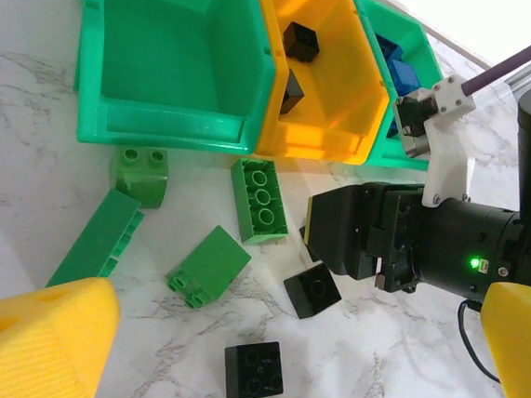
Q: From the camera's view, which side of the green lego at (214, 264) should I push, right or left, to slide it away from the long green brick at (106, 236)?
Options: right | left
A: left
Q: To find the long green brick at (106, 236) in a copy of this photo flipped top-to-bottom, should you look on the right or left?
Options: right | left
A: left
Q: Which side of the gripper, from the camera's view, would a correct description put the green lego at (214, 264) on, right or left?
Options: left | right
A: left
